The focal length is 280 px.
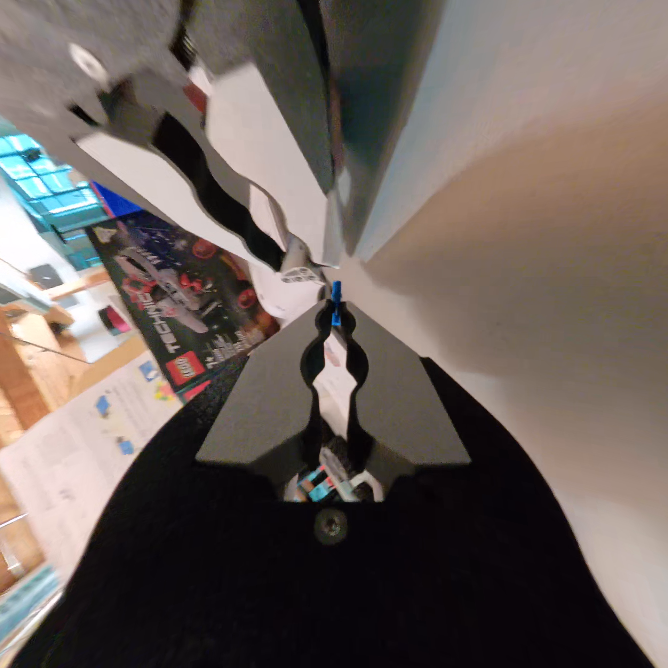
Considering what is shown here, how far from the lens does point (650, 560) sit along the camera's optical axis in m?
0.100

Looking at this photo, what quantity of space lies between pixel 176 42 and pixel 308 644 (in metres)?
0.115

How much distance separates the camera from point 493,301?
0.329 ft

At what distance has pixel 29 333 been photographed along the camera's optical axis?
190.59 inches

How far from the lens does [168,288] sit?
34.7 centimetres

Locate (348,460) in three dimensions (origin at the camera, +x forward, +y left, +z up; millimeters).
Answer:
(356, -18, -160)

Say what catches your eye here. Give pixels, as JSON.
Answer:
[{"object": "small blue pin", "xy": [336, 302]}]

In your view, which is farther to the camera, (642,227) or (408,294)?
(408,294)

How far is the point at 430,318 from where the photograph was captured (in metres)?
0.131

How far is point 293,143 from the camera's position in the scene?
0.081 meters

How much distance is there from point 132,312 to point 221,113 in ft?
1.065

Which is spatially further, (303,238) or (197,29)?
(303,238)

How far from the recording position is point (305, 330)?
110 mm

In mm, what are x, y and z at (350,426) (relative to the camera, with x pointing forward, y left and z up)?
(77, -5, -25)

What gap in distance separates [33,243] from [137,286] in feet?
22.253

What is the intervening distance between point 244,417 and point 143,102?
105 millimetres

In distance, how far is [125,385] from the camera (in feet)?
1.461

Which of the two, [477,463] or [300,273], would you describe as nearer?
[477,463]
